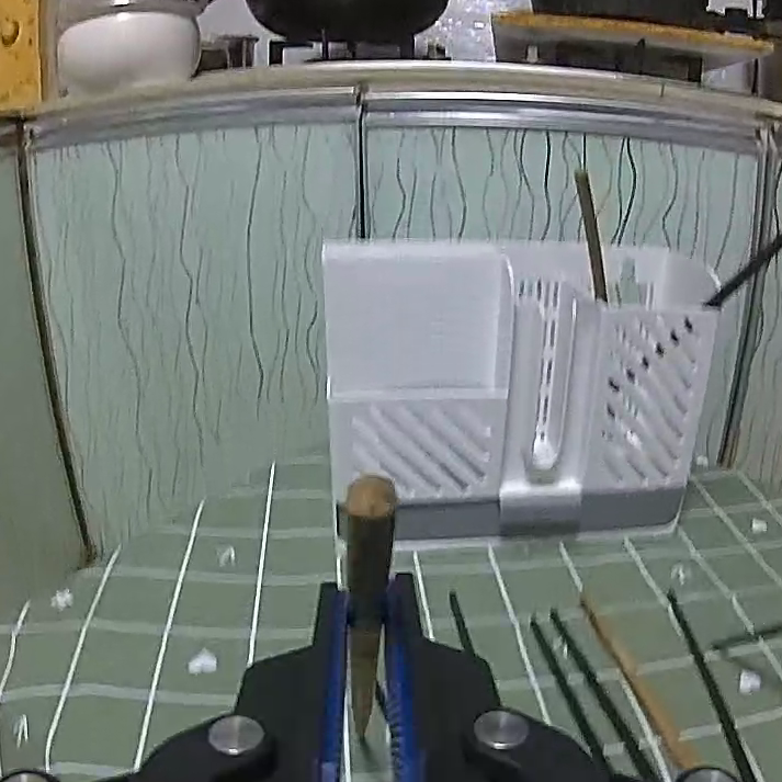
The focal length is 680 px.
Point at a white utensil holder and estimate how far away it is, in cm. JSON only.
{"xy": [514, 405], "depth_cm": 39.0}
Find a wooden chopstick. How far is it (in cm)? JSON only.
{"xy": [679, 747], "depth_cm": 27.3}
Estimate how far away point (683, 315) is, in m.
0.361
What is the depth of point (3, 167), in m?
0.730
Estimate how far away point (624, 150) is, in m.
0.630
